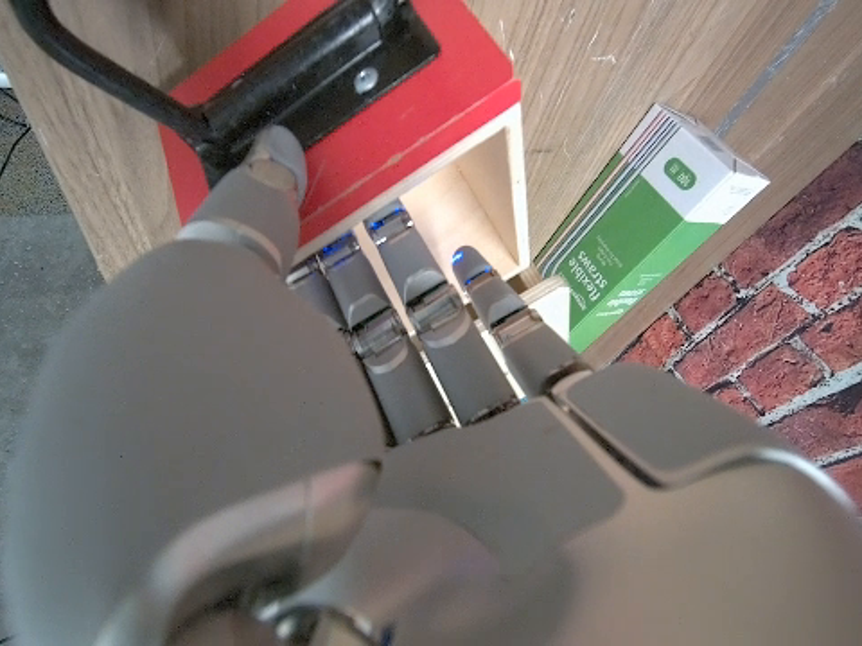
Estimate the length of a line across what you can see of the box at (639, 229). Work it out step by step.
Actual size ≈ 8.9 cm
Edge pixels: (597, 182), (674, 267)
Size in pixels = √((674 − 597)² + (267 − 182)²) = 115 px
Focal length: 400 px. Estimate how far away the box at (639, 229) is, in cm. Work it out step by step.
Distance from the camera = focal length × actual size ÷ size in pixels = 400 × 8.9 ÷ 115 = 31.0 cm
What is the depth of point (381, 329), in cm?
12.8
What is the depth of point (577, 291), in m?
0.360
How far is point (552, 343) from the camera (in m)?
0.114
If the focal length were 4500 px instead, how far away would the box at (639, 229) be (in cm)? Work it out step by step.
Distance from the camera = focal length × actual size ÷ size in pixels = 4500 × 8.9 ÷ 115 = 348.3 cm
